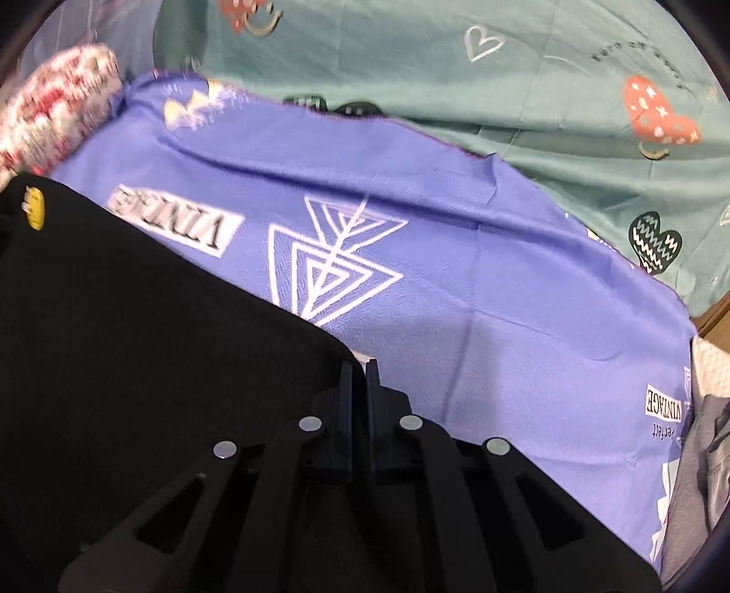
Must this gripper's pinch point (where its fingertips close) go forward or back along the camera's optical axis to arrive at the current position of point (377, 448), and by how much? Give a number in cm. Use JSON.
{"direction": "back", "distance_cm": 5.8}

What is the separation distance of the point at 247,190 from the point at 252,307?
11.5 cm

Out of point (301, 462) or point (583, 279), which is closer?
point (301, 462)

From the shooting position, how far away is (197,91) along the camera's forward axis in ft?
0.937

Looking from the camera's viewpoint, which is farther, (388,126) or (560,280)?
(388,126)

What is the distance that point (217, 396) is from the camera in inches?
4.80

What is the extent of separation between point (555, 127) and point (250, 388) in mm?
394

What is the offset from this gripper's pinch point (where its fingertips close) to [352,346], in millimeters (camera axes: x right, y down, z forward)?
(-6, -8, 33)

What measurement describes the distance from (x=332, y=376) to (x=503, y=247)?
0.178 meters

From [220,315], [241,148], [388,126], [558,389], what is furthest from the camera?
[388,126]

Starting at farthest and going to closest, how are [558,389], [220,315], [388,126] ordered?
[388,126], [558,389], [220,315]

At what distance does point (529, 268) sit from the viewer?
0.688 ft

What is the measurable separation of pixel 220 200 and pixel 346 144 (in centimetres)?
14.0

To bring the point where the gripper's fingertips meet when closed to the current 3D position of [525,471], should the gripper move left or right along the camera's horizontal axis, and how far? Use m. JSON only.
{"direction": "right", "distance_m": 0.042}

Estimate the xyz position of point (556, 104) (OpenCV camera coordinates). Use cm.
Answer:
(22.8, -22.5, 20.8)

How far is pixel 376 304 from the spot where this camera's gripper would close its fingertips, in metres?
0.057

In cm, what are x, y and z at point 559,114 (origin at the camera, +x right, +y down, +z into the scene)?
(23.4, -21.6, 21.4)

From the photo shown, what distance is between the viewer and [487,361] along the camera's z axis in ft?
0.554

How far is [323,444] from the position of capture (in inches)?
2.84

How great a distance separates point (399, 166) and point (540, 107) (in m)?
0.201

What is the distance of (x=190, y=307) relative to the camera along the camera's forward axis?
14.3 cm

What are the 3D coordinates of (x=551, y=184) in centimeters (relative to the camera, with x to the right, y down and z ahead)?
(25.1, -14.9, 28.5)

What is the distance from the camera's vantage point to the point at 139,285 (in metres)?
0.141

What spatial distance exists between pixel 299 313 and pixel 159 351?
88 mm

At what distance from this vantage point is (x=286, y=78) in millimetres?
309

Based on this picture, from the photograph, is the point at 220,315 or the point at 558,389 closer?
the point at 220,315

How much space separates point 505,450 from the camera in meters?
0.062
